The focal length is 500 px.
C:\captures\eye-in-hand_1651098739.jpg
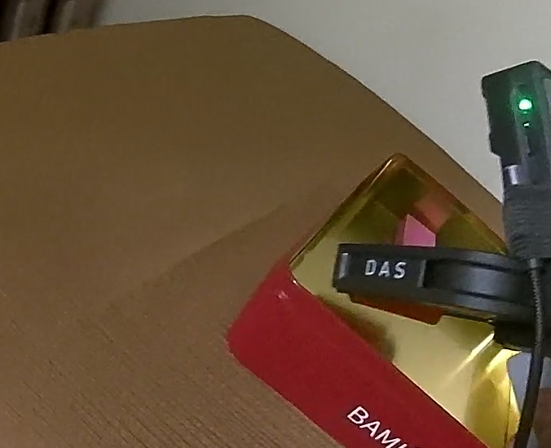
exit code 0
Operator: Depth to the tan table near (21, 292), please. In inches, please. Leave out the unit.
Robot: 8.6
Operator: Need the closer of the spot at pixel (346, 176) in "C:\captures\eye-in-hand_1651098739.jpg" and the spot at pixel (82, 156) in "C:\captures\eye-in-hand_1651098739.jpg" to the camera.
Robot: spot at pixel (82, 156) in "C:\captures\eye-in-hand_1651098739.jpg"
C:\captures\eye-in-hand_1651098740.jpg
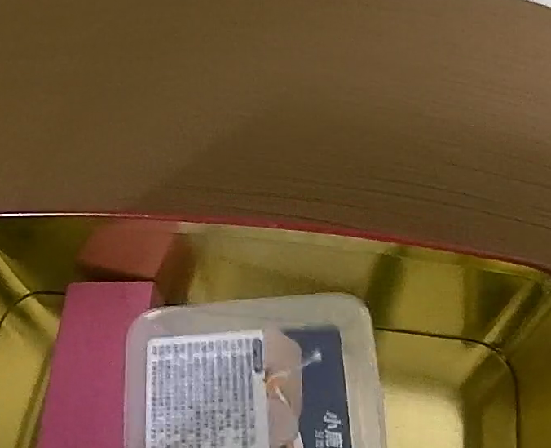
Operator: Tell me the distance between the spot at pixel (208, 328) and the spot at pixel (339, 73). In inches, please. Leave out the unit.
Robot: 7.5
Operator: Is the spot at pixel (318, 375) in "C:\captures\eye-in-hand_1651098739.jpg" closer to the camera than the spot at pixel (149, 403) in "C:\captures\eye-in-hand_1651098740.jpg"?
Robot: No
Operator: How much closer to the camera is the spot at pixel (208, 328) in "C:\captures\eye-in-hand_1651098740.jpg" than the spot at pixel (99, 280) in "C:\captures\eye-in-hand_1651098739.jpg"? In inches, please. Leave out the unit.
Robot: 5.2
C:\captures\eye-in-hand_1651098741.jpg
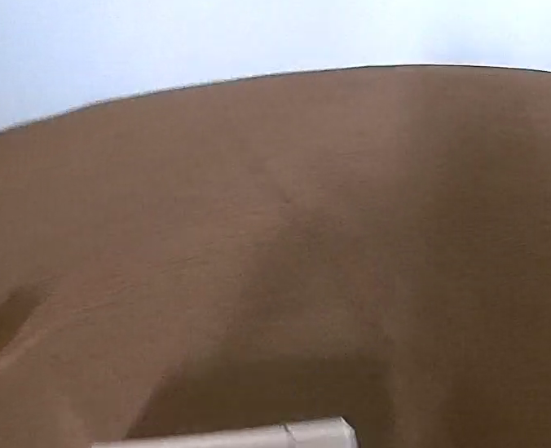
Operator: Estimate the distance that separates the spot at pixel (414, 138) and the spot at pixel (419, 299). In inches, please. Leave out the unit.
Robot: 7.4
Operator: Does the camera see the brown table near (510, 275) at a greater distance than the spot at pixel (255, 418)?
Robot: Yes
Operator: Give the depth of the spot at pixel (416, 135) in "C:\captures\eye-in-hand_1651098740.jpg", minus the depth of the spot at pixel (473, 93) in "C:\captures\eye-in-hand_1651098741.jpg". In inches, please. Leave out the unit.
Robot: -9.8
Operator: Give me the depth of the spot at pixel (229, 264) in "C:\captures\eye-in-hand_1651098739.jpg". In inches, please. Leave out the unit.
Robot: 11.7
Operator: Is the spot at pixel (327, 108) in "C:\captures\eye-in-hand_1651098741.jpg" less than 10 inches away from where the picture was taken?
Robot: No
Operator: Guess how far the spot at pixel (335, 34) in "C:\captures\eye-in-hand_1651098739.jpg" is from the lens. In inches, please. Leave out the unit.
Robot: 24.6
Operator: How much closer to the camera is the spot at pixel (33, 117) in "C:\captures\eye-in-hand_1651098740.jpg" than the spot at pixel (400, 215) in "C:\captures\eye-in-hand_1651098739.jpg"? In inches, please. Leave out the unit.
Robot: 5.3
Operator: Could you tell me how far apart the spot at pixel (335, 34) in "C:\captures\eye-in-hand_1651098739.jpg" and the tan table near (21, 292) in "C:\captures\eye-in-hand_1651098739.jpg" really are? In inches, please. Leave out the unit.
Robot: 20.9
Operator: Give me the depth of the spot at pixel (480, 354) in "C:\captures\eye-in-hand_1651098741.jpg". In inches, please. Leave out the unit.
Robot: 8.5
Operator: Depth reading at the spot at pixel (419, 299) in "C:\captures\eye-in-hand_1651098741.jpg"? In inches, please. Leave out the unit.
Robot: 9.7
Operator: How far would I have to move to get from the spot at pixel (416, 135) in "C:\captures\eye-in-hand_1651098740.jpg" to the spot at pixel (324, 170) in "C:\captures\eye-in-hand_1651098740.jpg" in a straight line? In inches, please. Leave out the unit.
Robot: 2.0
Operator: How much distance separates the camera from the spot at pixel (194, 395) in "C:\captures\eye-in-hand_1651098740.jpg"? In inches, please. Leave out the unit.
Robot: 4.1
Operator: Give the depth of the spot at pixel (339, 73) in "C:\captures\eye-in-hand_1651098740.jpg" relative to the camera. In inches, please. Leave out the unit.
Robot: 10.5
